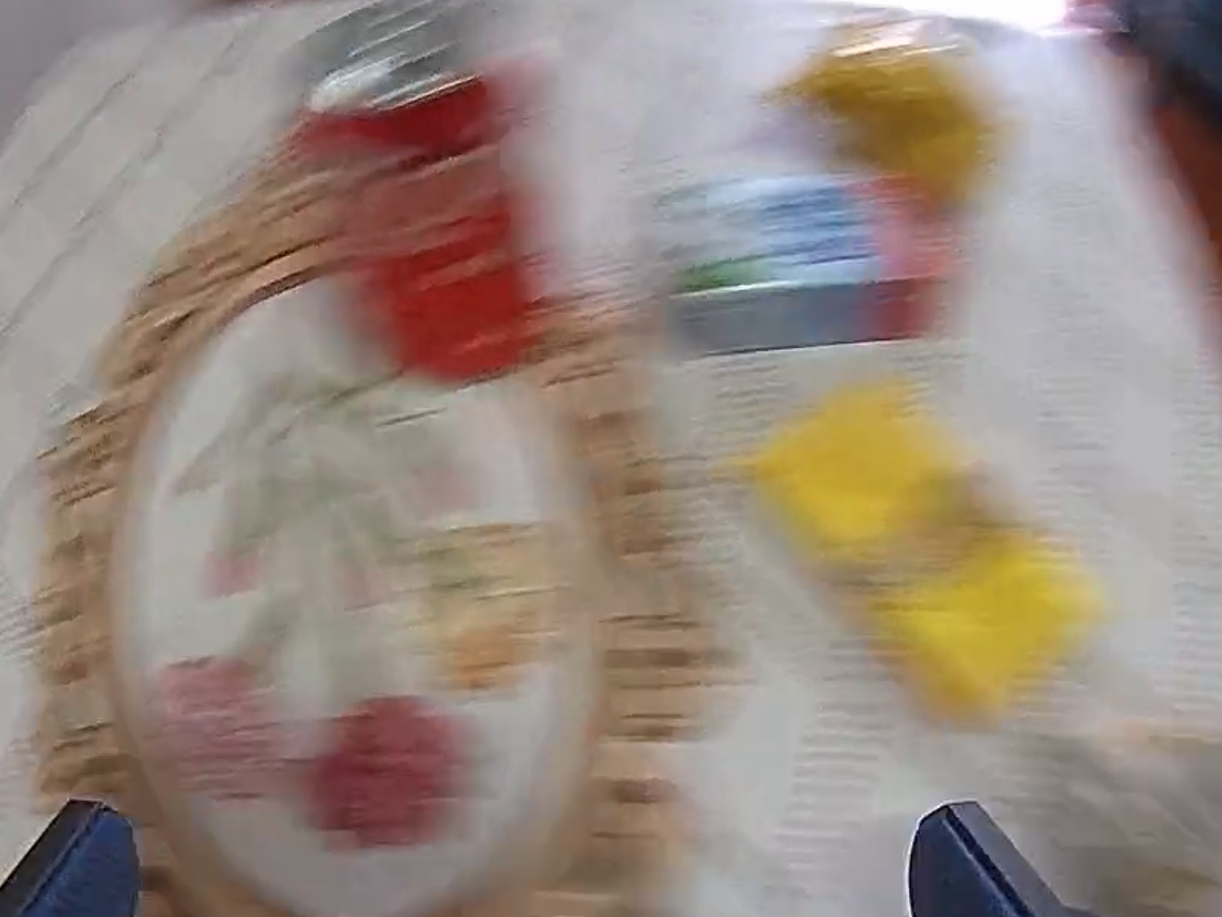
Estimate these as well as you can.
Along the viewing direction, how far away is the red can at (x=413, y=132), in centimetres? About 20.3 centimetres
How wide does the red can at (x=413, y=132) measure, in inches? About 1.7 inches
